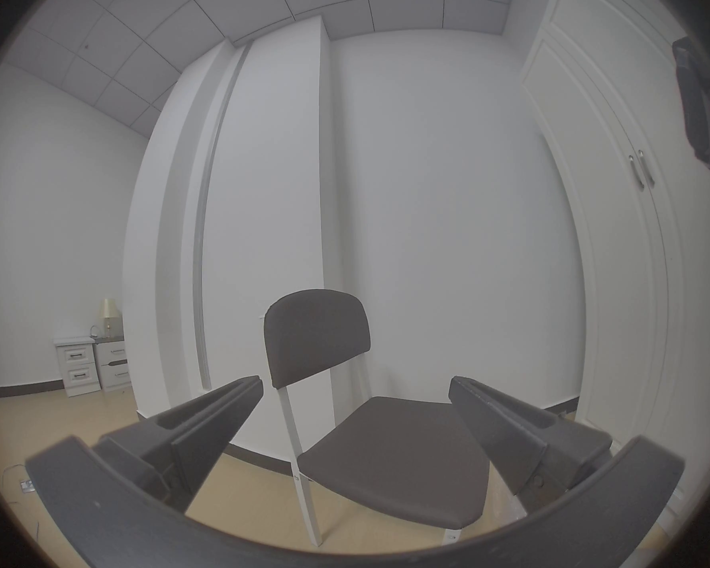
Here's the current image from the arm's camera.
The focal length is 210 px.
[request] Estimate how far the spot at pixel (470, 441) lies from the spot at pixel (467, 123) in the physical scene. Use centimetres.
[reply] They're about 140.1 cm apart.
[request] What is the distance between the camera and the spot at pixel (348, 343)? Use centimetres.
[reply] Depth: 57.8 cm.
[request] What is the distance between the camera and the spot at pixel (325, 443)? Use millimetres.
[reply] Looks like 407 mm.
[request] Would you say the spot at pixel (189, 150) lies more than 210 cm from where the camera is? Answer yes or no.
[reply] No
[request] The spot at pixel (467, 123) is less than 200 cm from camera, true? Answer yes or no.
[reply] Yes
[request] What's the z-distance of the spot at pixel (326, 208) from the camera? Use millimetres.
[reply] The spot at pixel (326, 208) sits about 773 mm away.
